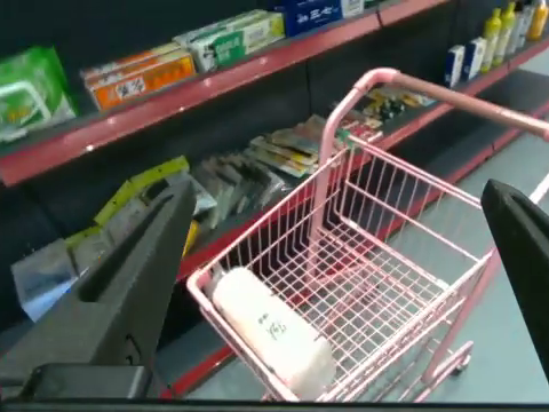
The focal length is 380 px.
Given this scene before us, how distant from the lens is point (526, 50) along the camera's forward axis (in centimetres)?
144.7

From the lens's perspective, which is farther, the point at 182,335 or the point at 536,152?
the point at 536,152

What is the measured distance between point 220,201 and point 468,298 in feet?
2.074

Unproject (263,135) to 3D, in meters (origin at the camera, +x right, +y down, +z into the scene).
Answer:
(-0.035, -0.234, 1.261)

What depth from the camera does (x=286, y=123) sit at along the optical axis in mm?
1313

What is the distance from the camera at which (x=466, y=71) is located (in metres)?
1.350

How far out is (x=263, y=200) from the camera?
3.494 feet

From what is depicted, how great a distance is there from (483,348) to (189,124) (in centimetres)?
117.5

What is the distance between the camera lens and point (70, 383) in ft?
0.213

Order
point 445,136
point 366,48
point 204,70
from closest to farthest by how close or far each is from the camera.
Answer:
1. point 204,70
2. point 366,48
3. point 445,136

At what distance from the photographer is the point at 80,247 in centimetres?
101.9

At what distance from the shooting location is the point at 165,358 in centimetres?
120.5

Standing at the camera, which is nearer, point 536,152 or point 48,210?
point 48,210

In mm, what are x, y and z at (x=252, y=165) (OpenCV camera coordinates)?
(-66, -121, 1137)

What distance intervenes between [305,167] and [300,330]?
0.662m

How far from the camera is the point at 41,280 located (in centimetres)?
94.8

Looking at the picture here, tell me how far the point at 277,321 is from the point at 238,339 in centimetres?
7.4
